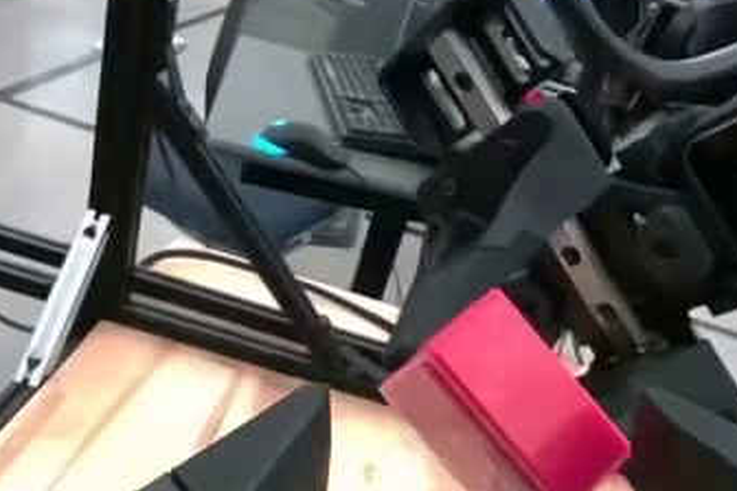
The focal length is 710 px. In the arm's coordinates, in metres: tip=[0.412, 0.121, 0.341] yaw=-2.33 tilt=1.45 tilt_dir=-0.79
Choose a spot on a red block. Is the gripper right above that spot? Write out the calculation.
Red block: pixel (512, 424)
Spot straight below the gripper: (479, 428)
Offset right in the image ~ 0.005 m
Offset up in the image ~ 0.002 m
Image right, in the arm's axes = (cos(yaw), sin(yaw)) = (cos(-2.33), sin(-2.33)) = (-0.688, -0.725)
Image up, in the arm's axes = (-sin(yaw), cos(yaw)) = (0.725, -0.688)
Move = offset right * image right + offset up * image up = 0.005 * (-0.688, -0.725) + 0.002 * (0.725, -0.688) = (-0.002, -0.005) m
New position = tip + move = (0.412, 0.121) + (-0.002, -0.005) = (0.410, 0.116) m
Length of the move = sqrt((-0.002)**2 + (-0.005)**2) = 0.005 m
Lined up (within 0.02 m)? 0.005 < 0.02, so yes
